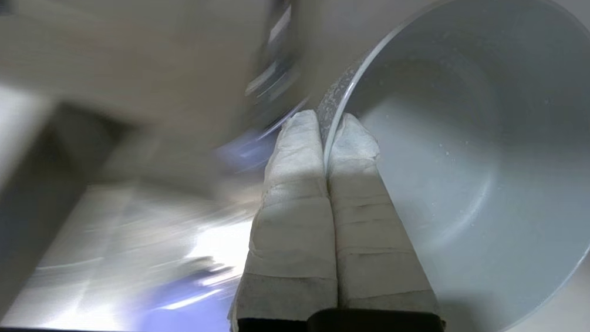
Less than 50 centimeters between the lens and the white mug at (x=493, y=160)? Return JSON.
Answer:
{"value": true}
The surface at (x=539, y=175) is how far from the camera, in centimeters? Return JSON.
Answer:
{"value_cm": 18.2}
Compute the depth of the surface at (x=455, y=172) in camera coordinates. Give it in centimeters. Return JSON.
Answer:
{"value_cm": 19.4}
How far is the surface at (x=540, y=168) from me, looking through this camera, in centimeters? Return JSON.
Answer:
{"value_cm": 18.2}
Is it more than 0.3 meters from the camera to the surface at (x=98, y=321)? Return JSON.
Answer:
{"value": true}
